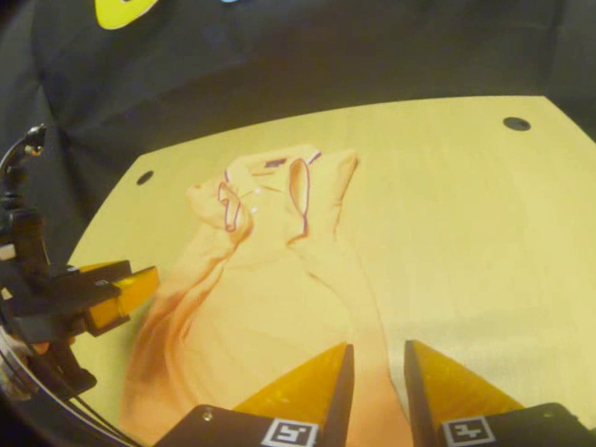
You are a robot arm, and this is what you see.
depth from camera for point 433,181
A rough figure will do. Roughly 0.38 m
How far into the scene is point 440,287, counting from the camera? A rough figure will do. Roughly 0.26 m
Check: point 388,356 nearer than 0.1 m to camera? No
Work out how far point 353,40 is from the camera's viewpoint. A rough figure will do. Roughly 0.48 m
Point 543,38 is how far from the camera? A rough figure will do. Roughly 0.32 m
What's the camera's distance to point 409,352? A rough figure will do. Roughly 0.13 m
